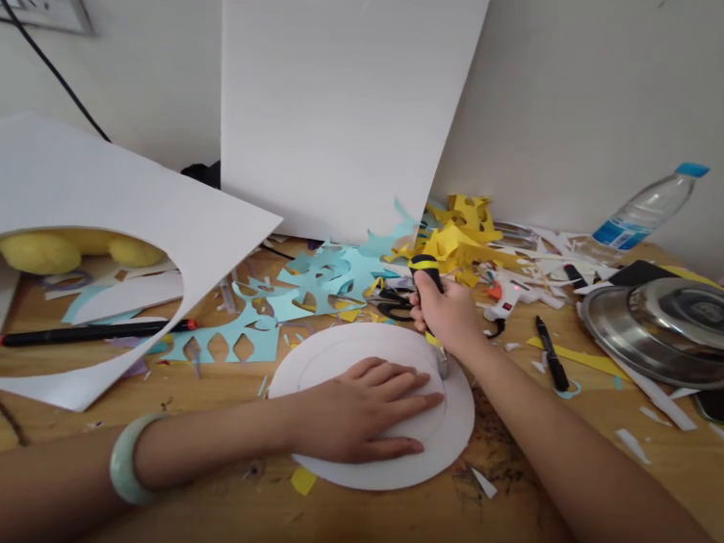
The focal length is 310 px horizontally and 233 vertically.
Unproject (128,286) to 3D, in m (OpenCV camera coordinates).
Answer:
(-0.253, 0.023, 0.343)

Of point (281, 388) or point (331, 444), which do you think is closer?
point (331, 444)

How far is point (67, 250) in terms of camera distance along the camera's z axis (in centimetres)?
32.8

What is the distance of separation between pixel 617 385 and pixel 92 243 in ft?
2.02

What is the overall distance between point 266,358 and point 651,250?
2.569 ft

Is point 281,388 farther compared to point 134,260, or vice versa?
point 134,260

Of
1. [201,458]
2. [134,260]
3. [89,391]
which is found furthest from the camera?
[134,260]

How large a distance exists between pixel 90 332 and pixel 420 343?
329 mm

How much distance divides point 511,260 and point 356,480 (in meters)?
0.42

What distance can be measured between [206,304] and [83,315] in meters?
0.11

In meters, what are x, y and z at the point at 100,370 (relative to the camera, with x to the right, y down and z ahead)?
(-0.217, 0.110, 0.259)

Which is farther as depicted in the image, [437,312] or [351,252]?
[351,252]

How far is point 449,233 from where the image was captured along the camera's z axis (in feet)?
1.36

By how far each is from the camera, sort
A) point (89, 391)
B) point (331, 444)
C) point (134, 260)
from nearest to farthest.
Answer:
point (331, 444)
point (89, 391)
point (134, 260)

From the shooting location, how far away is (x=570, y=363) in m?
0.33

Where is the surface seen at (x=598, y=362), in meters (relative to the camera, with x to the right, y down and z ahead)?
(0.279, 0.142, 0.340)

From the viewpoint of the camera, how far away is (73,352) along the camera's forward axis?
0.29 metres

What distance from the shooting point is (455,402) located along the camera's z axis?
27.6 cm

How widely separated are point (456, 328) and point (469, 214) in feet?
0.95

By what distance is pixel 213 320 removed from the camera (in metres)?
0.33

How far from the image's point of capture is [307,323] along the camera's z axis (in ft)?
1.12

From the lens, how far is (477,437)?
0.26 meters

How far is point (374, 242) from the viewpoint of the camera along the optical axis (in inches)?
16.14
